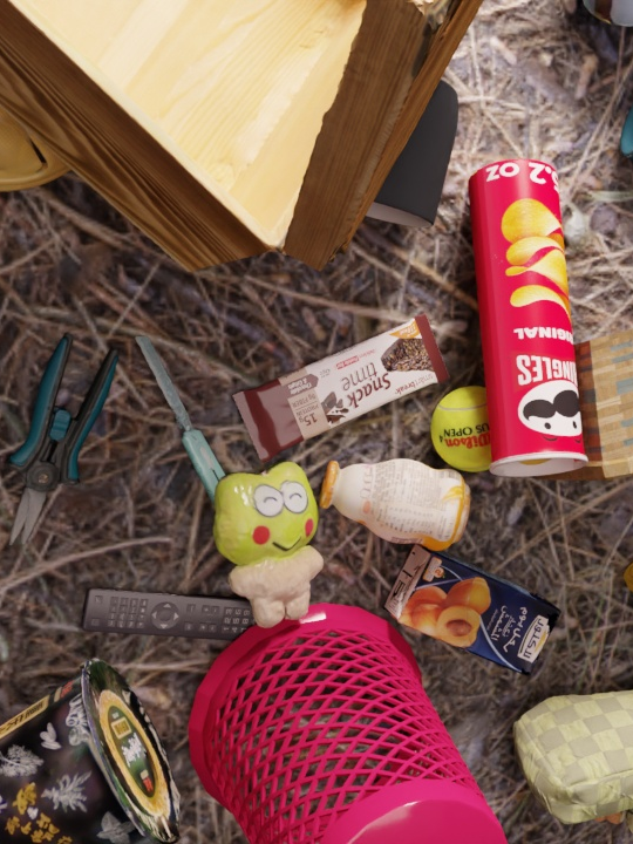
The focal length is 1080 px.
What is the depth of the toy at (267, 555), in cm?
76.9
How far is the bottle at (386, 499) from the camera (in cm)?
80.4
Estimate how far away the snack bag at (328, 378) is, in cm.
80.2
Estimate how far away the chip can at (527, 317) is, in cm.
77.9
